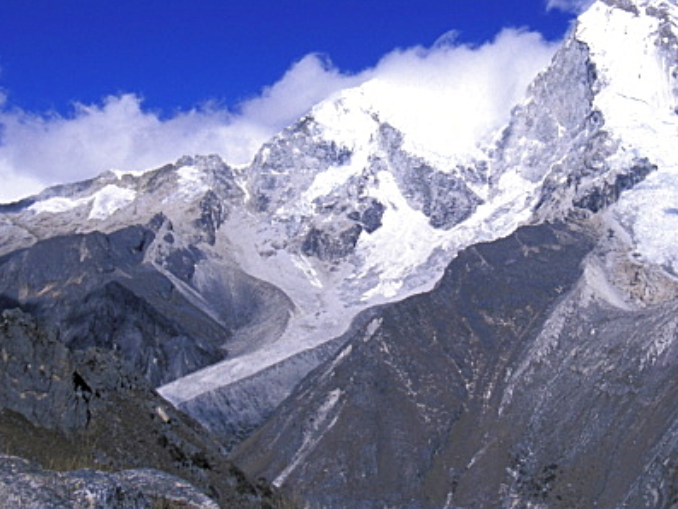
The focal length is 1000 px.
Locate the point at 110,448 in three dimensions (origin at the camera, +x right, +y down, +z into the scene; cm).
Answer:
(-672, 586, 3157)

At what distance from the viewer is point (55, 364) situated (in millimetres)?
35470

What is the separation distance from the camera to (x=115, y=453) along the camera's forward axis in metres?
31.0

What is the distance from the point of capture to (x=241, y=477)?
31283mm

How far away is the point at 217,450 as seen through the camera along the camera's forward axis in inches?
1452

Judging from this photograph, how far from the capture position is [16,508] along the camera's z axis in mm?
6576

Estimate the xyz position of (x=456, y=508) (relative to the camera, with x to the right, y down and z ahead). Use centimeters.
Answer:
(935, 1997, 7766)

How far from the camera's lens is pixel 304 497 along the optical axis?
7982 centimetres

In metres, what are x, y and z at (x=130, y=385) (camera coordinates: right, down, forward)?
(-7.42, 4.81, 38.25)

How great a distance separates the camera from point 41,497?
21.7 feet

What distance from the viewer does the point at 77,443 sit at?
30073 millimetres

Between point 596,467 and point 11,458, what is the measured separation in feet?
217

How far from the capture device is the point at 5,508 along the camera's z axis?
21.7ft

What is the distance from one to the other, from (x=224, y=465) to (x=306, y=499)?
49382 millimetres
